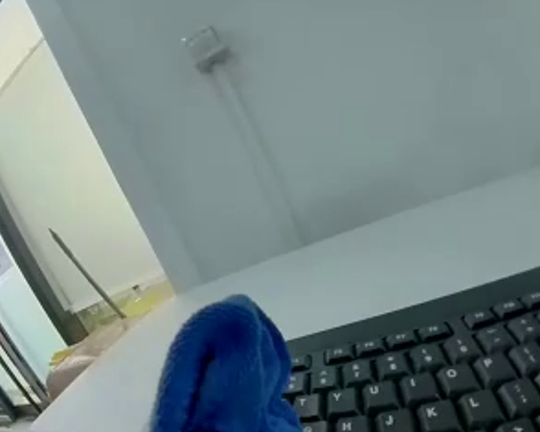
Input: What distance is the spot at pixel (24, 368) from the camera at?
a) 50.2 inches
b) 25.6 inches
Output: a
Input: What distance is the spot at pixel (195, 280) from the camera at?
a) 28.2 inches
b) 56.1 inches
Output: a
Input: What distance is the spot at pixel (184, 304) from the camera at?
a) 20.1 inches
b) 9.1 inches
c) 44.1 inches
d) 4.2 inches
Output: a
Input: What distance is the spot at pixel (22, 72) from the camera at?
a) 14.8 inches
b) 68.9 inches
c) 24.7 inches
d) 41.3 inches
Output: d
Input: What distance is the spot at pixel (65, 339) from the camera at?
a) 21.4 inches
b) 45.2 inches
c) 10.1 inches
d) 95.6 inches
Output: b
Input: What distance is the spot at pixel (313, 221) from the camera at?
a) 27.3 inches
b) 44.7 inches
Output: a
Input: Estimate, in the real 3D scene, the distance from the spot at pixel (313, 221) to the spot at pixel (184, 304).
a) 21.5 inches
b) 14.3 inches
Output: b
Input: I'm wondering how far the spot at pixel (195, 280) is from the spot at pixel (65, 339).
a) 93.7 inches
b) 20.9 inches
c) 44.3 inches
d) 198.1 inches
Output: c
